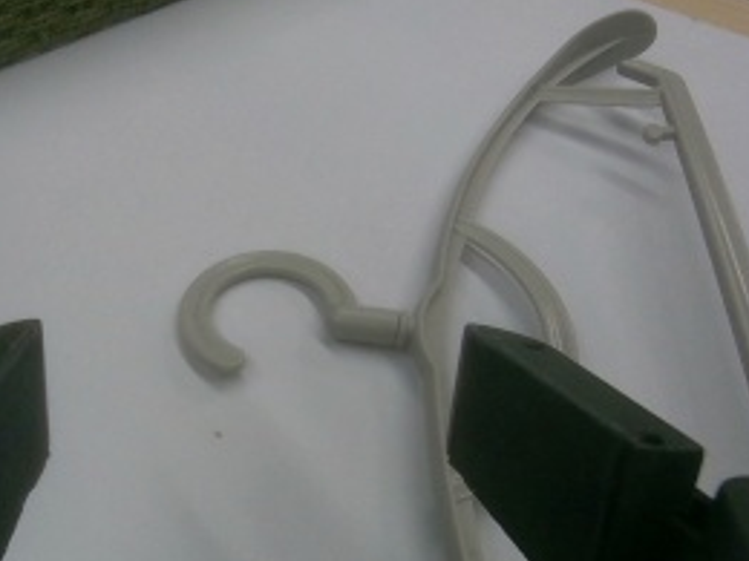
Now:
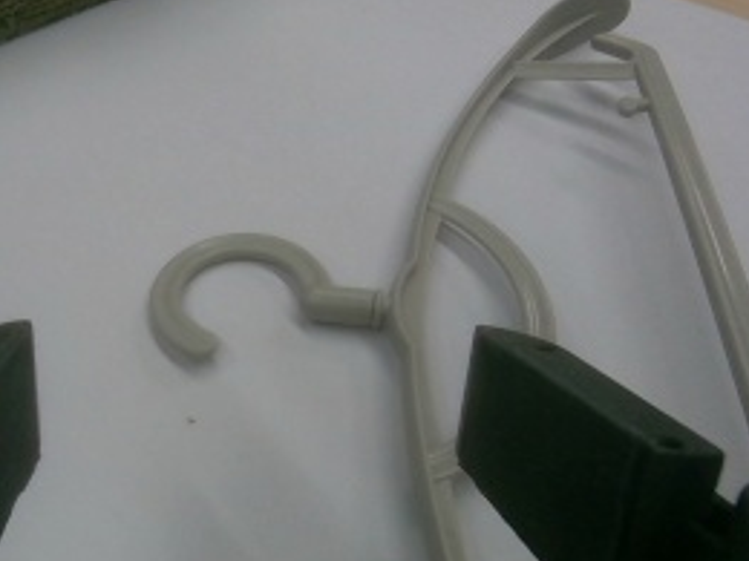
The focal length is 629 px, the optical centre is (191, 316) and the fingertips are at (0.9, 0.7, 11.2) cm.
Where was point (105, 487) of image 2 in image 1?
[128, 496]
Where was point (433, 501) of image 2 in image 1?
[455, 521]
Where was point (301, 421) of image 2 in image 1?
[325, 438]
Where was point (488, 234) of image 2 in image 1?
[512, 258]
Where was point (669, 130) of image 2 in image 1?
[695, 159]
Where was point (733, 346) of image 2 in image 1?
out of view
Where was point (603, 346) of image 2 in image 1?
[624, 368]
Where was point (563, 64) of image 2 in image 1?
[588, 89]
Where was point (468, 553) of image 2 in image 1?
out of view
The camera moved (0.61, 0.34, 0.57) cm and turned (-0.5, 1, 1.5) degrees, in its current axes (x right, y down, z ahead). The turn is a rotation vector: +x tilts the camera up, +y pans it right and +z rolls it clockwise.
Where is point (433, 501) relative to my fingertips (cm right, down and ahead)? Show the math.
In image 1: (455, 521)
Lens distortion: small
With the camera's turn undone = (455, 521) rotated by (0.5, -1, -1.5) degrees = (447, 507)
Shift in x = 447 − 433 = 14 px
Pixels from centre = 447 − 191 = 256 px
Depth = (focal length × move right − pixels from centre × move ahead) / shift = (629 × 0.61 − 256 × 0.57) / 14 = (383.69 − 145.92) / 14 = 237.77 / 14 = 17.0 cm
Right of the camera = (x − centre x) × depth / focal length = (433 − 191) × 17.0 / 629 = 6.5 cm
Down from the camera = (y − centre y) × depth / focal length = (501 − 316) × 17.0 / 629 = 5.0 cm
Offset = (right, down, depth) − fingertips = (6.5, 5.0, 17.0) − (0.9, 0.7, 11.2) = (5.6, 4.3, 5.8) cm
Between the fingers? no
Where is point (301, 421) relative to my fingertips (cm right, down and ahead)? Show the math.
In image 1: (325, 438)
Lens distortion: small
With the camera's turn undone = (325, 438) rotated by (0.5, -1, -1.5) degrees = (316, 429)
Shift in x = 316 − 301 = 15 px
Pixels from centre = 316 − 191 = 125 px
Depth = (focal length × move right − pixels from centre × move ahead) / shift = (629 × 0.61 − 125 × 0.57) / 15 = (383.69 − 71.25) / 15 = 312.44 / 15 = 20.8 cm
Right of the camera = (x − centre x) × depth / focal length = (301 − 191) × 20.8 / 629 = 3.6 cm
Down from the camera = (y − centre y) × depth / focal length = (421 − 316) × 20.8 / 629 = 3.5 cm
Offset = (right, down, depth) − fingertips = (3.6, 3.5, 20.8) − (0.9, 0.7, 11.2) = (2.7, 2.8, 9.6) cm
Between the fingers? no
